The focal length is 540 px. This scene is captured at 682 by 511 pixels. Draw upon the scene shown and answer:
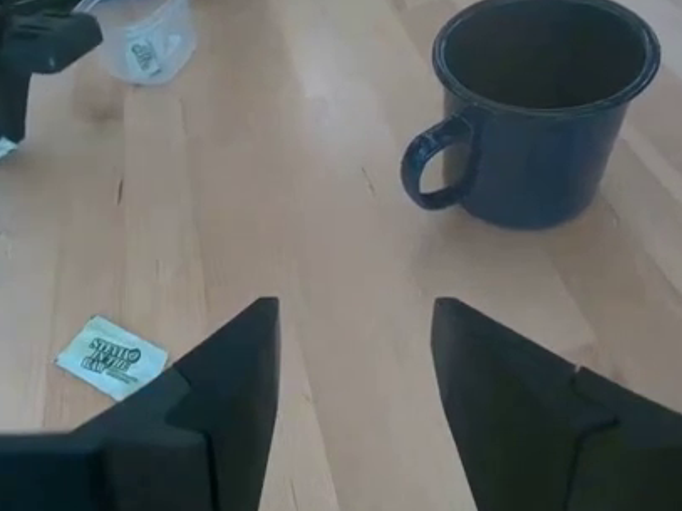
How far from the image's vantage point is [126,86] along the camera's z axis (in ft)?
1.490

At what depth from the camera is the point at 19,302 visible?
12.77 inches

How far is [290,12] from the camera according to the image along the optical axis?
1.594 feet

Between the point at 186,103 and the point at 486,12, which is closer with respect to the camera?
the point at 486,12

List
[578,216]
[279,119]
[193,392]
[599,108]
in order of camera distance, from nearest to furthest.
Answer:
[193,392] → [599,108] → [578,216] → [279,119]

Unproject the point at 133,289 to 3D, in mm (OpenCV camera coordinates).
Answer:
(-124, 20, 320)

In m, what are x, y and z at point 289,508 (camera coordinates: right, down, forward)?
(-0.023, 0.110, 0.238)

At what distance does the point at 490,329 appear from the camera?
8.7 cm

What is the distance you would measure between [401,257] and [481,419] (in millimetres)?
229

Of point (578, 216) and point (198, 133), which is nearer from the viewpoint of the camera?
point (578, 216)

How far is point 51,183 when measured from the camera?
388mm

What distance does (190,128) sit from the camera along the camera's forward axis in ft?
1.332

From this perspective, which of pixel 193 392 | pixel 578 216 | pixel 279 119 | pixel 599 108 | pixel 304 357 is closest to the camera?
pixel 193 392

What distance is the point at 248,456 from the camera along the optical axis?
0.074 m

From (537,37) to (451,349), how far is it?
26.6 centimetres

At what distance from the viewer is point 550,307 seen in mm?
282

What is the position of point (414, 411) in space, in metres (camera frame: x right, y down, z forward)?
(0.034, 0.072, 0.258)

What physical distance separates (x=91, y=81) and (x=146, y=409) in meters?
0.481

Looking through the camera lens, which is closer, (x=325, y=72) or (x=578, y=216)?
(x=578, y=216)

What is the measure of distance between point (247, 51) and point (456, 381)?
42.7 cm

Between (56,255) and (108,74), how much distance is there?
0.673ft

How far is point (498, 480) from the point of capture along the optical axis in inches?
3.09

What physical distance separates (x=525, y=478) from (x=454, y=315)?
0.030 metres
